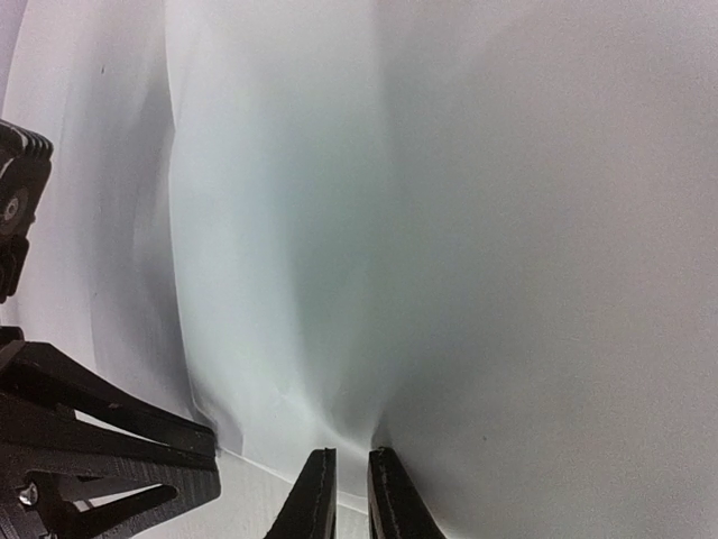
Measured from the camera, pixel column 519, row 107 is 7.1 cm away.
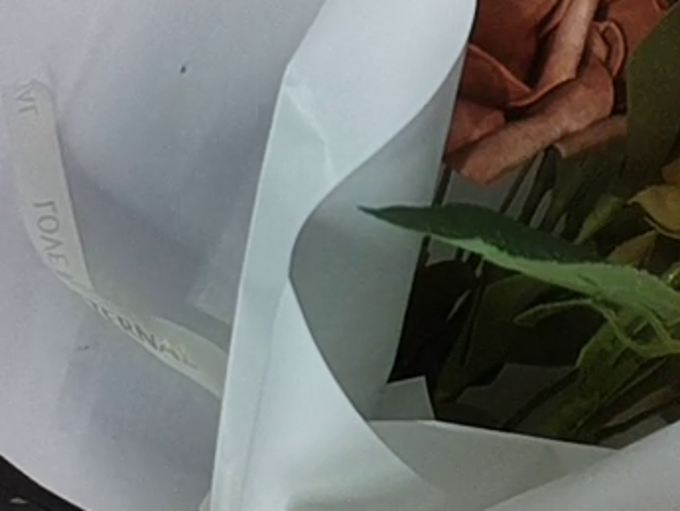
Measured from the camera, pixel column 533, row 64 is 11.3 cm away.
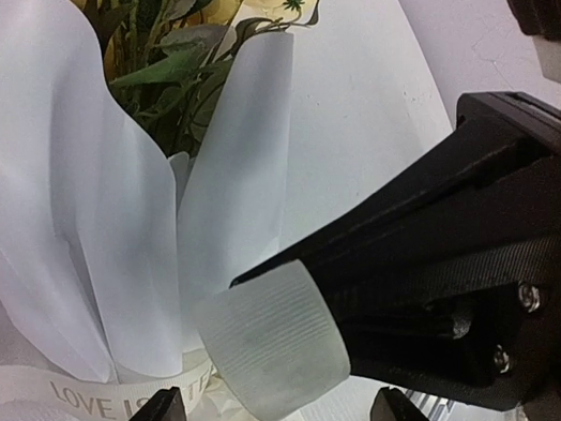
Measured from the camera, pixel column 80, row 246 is 10.3 cm away.
